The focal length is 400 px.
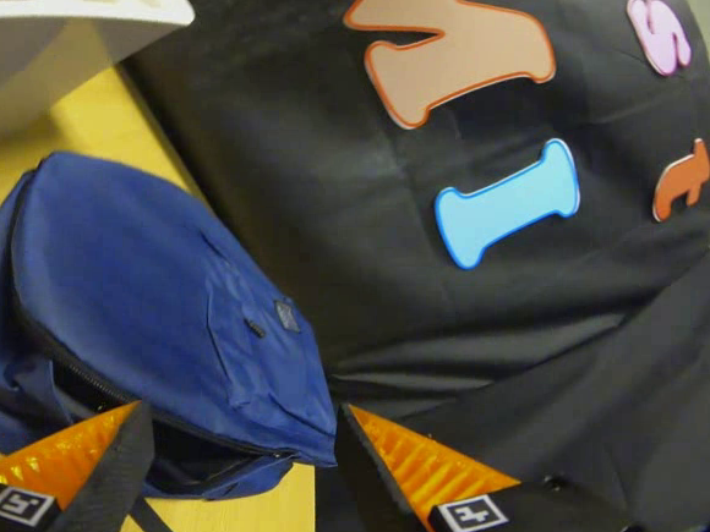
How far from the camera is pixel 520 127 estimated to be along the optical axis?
21.91 inches

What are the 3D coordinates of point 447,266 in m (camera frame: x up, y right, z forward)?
(-0.001, 0.164, 0.678)

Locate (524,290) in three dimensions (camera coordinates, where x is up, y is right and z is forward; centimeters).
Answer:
(-5.7, 34.5, 73.7)

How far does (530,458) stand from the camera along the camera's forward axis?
71.1 cm

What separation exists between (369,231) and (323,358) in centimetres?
32.5

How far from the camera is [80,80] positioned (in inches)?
7.95

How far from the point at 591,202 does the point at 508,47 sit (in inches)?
14.72

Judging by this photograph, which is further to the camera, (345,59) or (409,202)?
(409,202)

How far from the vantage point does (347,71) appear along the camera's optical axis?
0.484 meters

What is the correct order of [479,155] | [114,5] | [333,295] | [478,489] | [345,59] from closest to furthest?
[478,489], [114,5], [345,59], [479,155], [333,295]

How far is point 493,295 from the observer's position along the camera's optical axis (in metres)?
0.730

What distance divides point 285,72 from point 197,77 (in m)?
0.130

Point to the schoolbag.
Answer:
(162, 286)

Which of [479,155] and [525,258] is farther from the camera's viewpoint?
[525,258]

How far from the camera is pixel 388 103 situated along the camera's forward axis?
0.516m

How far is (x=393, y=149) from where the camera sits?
557 millimetres

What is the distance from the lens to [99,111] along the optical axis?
37.2 centimetres

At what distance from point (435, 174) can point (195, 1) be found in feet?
1.512
